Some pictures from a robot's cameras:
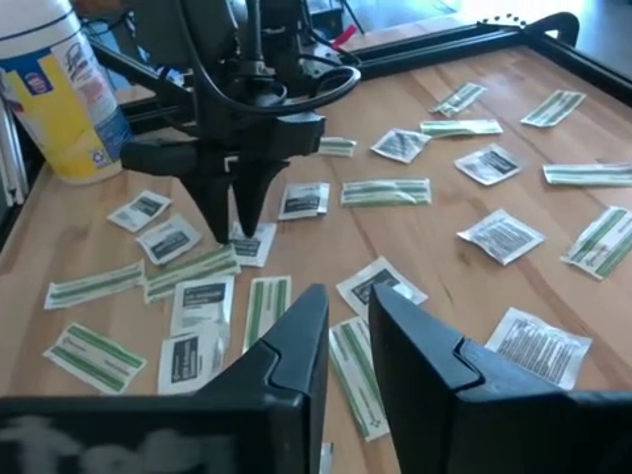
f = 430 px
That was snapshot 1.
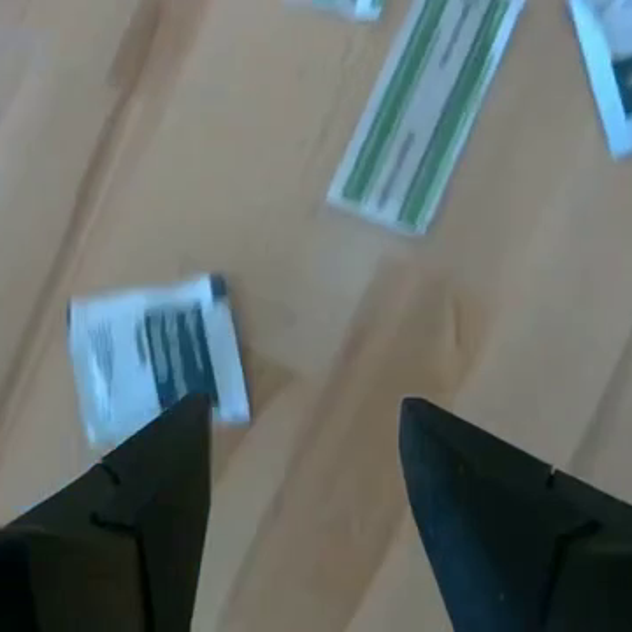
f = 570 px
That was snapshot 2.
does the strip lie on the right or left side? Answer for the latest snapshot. right
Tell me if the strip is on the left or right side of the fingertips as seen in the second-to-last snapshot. right
